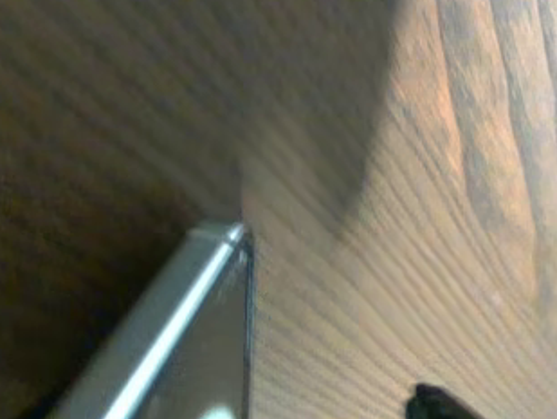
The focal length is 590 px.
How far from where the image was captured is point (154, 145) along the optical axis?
8.5 cm

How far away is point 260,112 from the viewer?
0.095m

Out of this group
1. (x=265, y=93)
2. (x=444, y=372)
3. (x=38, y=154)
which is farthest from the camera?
(x=444, y=372)

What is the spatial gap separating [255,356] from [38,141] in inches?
2.61

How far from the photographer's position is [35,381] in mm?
88

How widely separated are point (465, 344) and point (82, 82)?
0.153 metres

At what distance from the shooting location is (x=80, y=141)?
0.077m

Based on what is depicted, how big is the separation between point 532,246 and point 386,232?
0.262ft

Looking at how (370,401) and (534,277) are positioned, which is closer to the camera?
(370,401)

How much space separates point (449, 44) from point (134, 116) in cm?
7.0

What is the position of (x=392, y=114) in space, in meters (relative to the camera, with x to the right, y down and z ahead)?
(0.022, -0.019, 0.117)

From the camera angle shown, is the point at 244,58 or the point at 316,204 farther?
the point at 316,204

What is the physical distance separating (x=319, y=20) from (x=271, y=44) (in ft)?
0.034

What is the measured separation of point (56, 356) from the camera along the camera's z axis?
0.089m

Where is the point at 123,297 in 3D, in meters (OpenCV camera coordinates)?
(-0.025, 0.014, 0.092)

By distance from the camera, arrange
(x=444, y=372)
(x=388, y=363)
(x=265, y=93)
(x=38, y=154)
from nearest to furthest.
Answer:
(x=38, y=154) < (x=265, y=93) < (x=388, y=363) < (x=444, y=372)

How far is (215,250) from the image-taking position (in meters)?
0.095

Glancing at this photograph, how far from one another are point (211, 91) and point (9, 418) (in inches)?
2.32

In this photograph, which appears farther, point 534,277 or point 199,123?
point 534,277

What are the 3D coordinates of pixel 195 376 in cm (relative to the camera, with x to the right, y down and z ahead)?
(-1.3, 2.6, 9.0)

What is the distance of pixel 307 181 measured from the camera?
0.109m

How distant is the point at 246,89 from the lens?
0.300 ft

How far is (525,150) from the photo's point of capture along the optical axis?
15.9 centimetres
